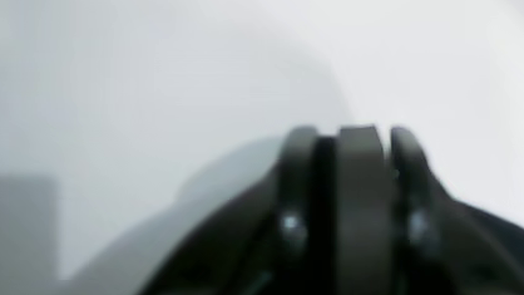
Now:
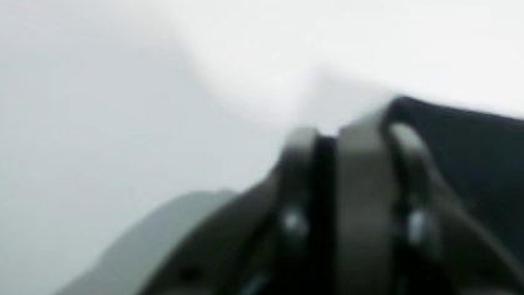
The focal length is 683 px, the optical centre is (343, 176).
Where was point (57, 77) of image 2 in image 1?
hidden
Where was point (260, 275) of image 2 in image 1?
on the gripper
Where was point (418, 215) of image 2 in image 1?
on the gripper
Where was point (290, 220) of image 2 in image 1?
on the gripper
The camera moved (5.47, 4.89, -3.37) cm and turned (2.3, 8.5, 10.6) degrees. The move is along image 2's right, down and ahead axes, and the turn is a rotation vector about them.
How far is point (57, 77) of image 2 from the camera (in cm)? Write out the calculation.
In image 1: hidden, so can't triangulate
Estimated depth ≈ 15.4 cm
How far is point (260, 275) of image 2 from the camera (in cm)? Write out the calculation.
In image 1: it moves with the camera, so can't triangulate
Estimated depth ≈ 8.7 cm
